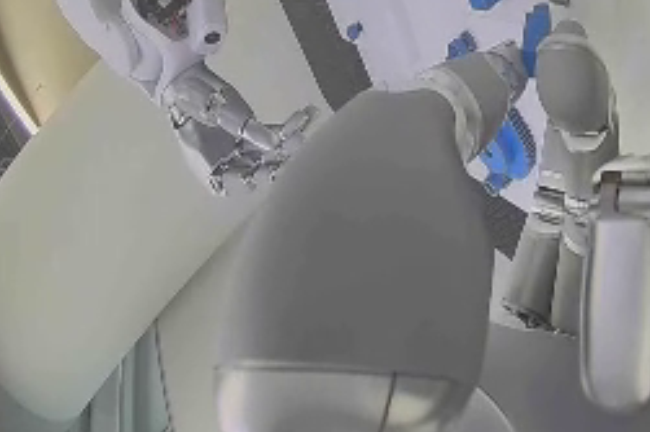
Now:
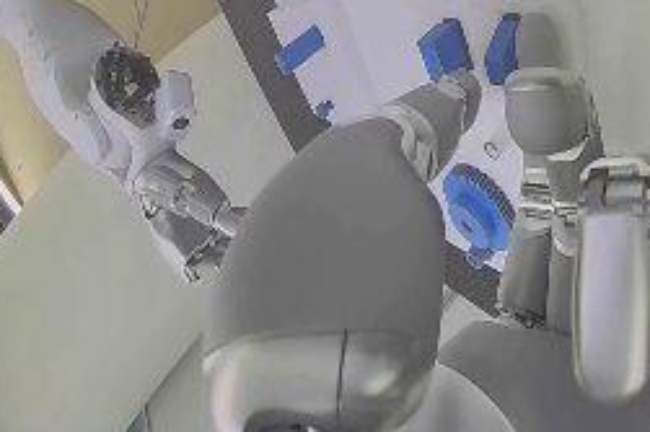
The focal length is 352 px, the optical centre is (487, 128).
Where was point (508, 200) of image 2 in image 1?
[531, 135]
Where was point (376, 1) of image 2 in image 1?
out of view
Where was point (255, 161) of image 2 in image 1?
[272, 89]
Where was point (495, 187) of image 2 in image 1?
[518, 115]
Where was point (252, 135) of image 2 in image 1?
[271, 63]
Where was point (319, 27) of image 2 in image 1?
out of view
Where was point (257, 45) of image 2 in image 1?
out of view
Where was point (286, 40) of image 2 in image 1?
out of view
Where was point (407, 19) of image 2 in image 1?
out of view
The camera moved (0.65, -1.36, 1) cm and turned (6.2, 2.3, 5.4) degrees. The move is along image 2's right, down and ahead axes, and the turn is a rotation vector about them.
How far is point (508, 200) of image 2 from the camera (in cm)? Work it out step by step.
Match in image 1: (531, 135)
Lens distortion: too large to triangulate
Estimated depth ≈ 22.2 cm
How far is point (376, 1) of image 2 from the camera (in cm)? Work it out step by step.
Match in image 1: out of view, so can't triangulate
Estimated depth ≈ 19.6 cm
